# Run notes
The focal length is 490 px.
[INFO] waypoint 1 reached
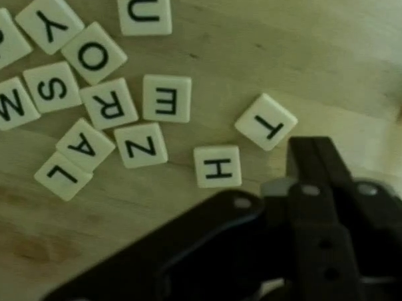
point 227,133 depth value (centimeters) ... 20
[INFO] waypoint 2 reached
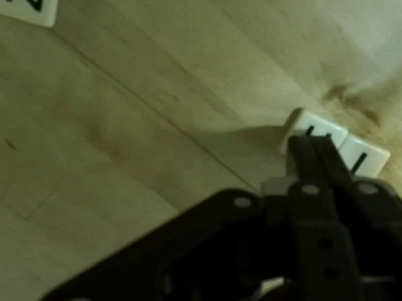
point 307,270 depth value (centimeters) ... 9
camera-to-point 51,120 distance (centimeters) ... 18
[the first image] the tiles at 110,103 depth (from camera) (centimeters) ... 19
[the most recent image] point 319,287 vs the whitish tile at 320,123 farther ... whitish tile at 320,123
